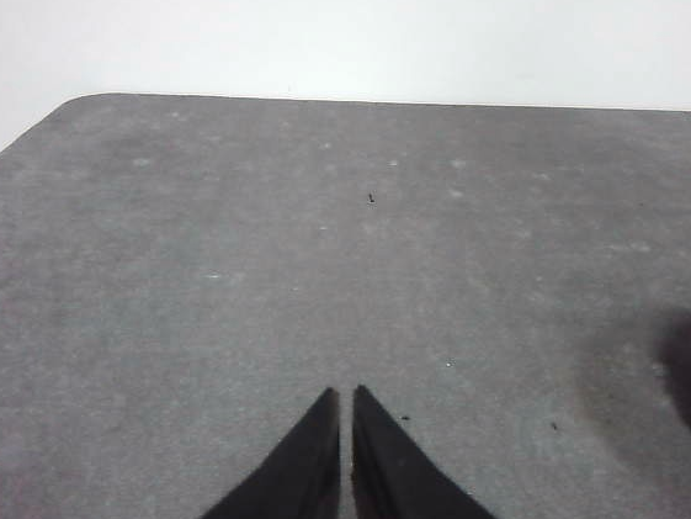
What's the z-distance of point x=636, y=308 from the camera?
Answer:
Estimated at 35.8 centimeters.
What's the z-distance of point x=541, y=486 from the camera?
Answer:
Estimated at 24.3 centimeters.
What's the z-distance of point x=100, y=245 from the camera?
Answer:
Estimated at 39.9 centimeters.
What's the z-distance of point x=467, y=259 from the camera?
Answer:
Estimated at 40.1 centimeters.
What's the z-distance of point x=382, y=312 from the camera?
Answer:
Estimated at 34.3 centimeters.
What's the z-distance of point x=450, y=259 from the camera?
Answer:
Estimated at 40.0 centimeters.
Kindly provide the distance between point x=636, y=308 and point x=100, y=245.
Answer:
Just about 36.4 centimeters.
